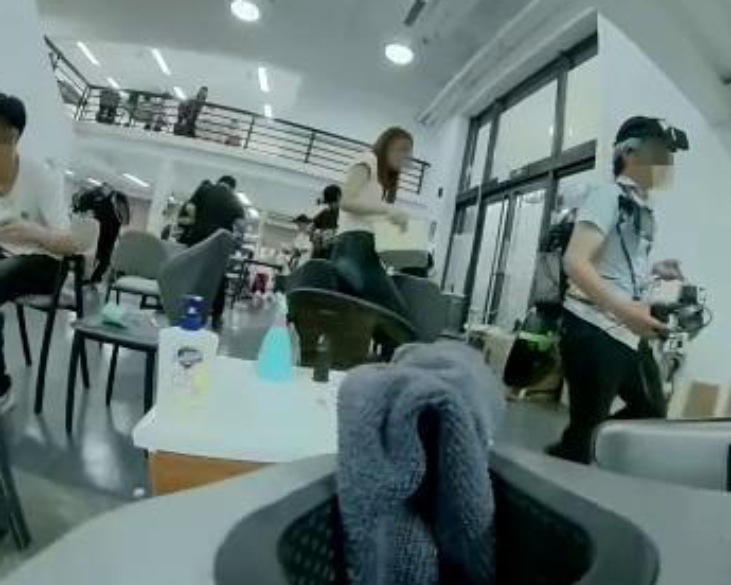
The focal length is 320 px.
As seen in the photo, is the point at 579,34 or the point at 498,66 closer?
the point at 579,34

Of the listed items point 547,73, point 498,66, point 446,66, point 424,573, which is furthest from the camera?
point 446,66

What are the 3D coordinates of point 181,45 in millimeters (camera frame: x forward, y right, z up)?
(4602, -3453, 4277)

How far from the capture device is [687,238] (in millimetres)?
1582

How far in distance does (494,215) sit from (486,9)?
10.203ft

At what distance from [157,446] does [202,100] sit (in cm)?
654.8

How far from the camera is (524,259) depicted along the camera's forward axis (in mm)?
3739

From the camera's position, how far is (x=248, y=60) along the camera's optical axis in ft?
16.683

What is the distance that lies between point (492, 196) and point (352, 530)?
5.169 m

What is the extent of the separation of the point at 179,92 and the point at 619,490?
23.294 feet

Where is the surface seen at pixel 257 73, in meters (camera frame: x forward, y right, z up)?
(5.236, -2.131, 3.998)

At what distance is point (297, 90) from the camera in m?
5.537

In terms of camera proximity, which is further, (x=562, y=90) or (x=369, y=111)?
(x=369, y=111)

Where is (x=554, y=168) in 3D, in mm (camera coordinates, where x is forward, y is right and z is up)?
(3309, 2257, 1543)

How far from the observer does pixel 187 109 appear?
16.712ft

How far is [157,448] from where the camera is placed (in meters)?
0.421

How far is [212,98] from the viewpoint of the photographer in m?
5.186

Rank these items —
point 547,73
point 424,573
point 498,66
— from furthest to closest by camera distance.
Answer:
point 498,66
point 547,73
point 424,573

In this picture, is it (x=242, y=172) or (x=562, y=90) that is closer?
(x=562, y=90)

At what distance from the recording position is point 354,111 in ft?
19.075

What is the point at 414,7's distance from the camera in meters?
3.504

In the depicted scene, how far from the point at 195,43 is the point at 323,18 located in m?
2.332

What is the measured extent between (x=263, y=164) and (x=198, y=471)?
5.926m
